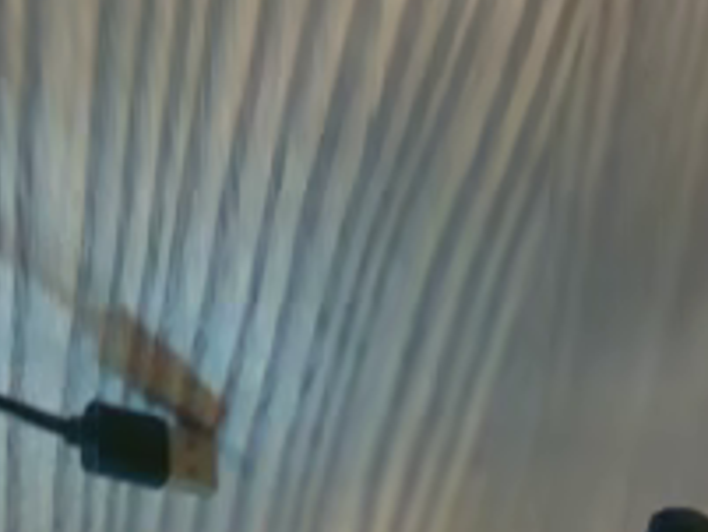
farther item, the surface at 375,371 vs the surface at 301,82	the surface at 375,371
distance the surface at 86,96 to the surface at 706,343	5 inches
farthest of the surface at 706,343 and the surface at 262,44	the surface at 706,343
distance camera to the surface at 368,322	9 inches
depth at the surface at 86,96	7 inches
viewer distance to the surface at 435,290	8 inches
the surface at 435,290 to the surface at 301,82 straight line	2 inches
